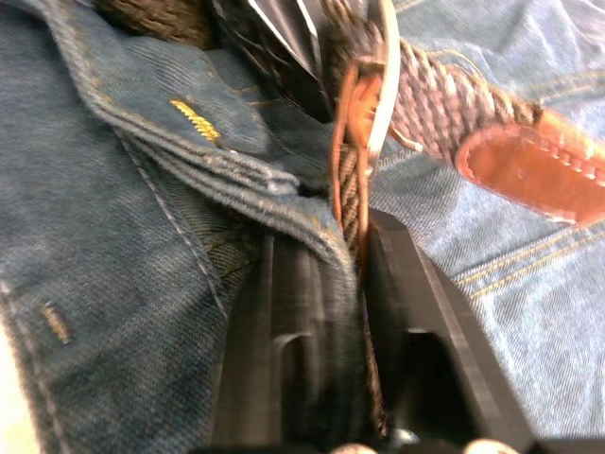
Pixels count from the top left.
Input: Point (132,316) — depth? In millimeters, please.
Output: approx. 83 mm
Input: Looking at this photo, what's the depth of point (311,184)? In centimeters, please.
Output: approx. 8.2 cm
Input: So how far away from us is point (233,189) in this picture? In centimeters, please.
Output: approx. 7.5 cm
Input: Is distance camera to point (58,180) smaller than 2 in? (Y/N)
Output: N
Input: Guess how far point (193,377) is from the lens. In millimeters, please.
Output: approx. 79 mm
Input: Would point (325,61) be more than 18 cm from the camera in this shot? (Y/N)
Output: N
